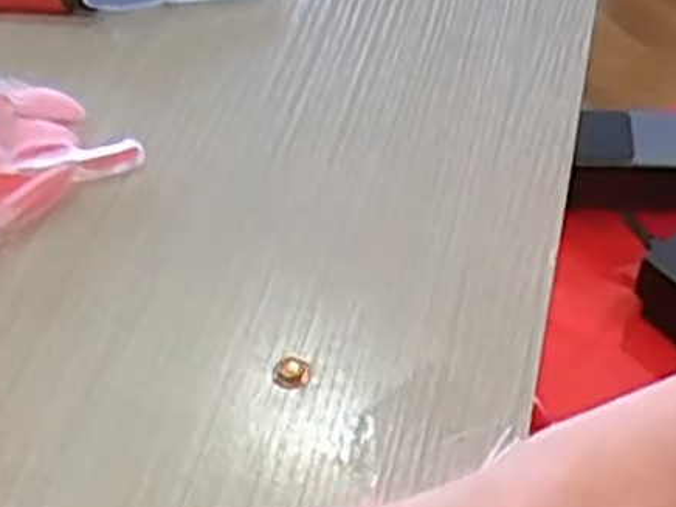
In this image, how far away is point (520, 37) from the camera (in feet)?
1.397

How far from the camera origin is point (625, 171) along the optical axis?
704 mm

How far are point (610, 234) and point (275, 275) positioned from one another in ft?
1.368

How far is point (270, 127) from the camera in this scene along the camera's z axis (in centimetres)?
41.0

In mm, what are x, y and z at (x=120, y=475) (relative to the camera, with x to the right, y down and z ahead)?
(-65, 66, 311)

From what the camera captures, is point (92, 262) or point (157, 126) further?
point (157, 126)

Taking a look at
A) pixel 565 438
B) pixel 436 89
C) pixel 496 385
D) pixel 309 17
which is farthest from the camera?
pixel 309 17

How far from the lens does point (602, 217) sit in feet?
2.357

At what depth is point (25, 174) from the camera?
0.389 metres

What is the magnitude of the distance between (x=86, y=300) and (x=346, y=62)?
15.1cm

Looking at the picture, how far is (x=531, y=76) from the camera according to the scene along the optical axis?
41.2cm

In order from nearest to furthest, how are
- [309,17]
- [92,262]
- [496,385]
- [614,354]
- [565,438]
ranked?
[565,438]
[496,385]
[92,262]
[309,17]
[614,354]

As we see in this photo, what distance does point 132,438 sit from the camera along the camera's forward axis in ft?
1.048

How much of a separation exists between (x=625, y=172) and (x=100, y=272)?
438 millimetres

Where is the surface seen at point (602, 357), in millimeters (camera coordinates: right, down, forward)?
(179, 70, 724)

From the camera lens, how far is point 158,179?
398mm

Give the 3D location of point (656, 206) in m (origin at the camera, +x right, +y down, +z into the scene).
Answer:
(0.212, -0.031, 0.714)

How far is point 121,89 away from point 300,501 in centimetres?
20.9

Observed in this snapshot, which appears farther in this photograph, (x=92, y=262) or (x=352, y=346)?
(x=92, y=262)

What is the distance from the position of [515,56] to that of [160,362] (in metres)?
0.189

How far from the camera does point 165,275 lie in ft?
1.200

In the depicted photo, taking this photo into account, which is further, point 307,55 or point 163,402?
point 307,55

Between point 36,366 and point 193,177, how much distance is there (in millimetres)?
98
